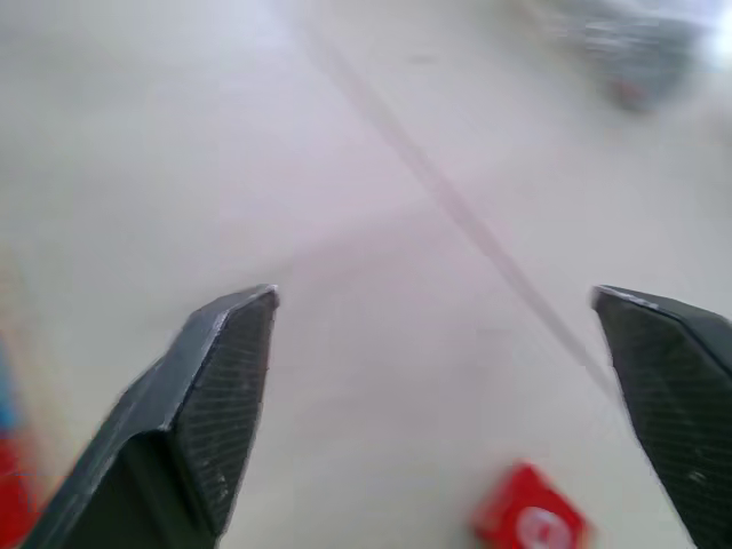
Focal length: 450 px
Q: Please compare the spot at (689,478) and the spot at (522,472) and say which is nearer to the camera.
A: spot at (689,478)
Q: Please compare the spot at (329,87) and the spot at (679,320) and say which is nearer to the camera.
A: spot at (679,320)
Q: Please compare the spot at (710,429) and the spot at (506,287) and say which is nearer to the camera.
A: spot at (710,429)
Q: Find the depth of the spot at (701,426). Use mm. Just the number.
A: 68
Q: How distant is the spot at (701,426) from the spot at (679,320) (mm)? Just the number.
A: 16
